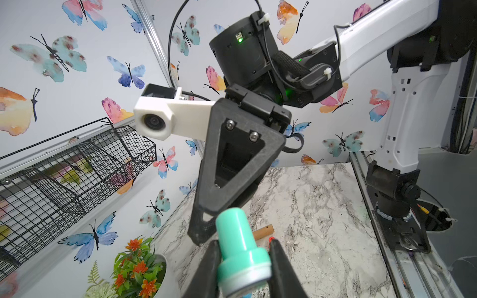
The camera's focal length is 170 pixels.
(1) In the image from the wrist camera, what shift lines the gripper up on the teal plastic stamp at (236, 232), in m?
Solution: left: 0.002 m / up: 0.017 m
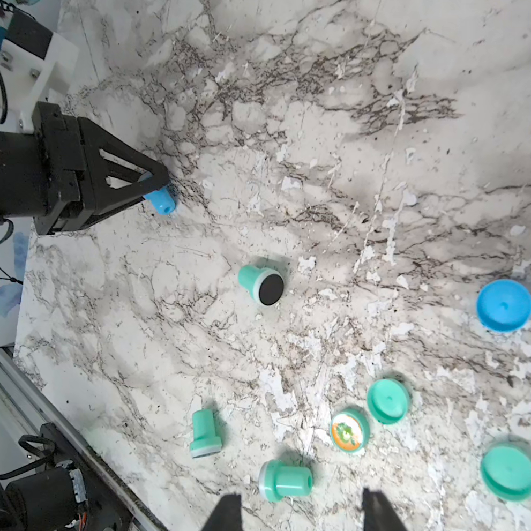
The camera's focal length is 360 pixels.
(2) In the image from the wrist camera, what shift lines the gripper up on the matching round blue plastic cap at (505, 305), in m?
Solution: right: 0.113 m / up: 0.004 m
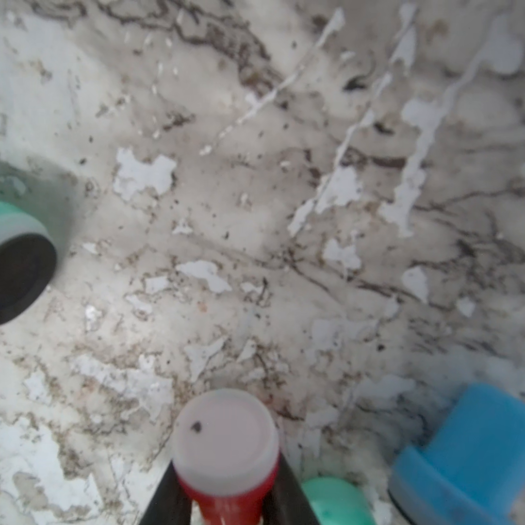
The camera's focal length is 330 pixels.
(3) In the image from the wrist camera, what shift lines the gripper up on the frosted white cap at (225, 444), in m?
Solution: right: 0.001 m / up: 0.024 m
